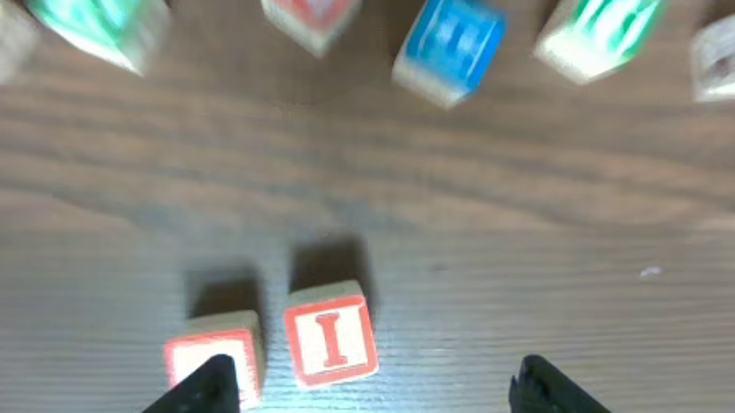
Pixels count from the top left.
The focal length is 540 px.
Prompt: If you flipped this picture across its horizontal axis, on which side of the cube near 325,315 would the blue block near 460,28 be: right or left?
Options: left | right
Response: right

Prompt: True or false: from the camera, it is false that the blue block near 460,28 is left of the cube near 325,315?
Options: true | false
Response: true

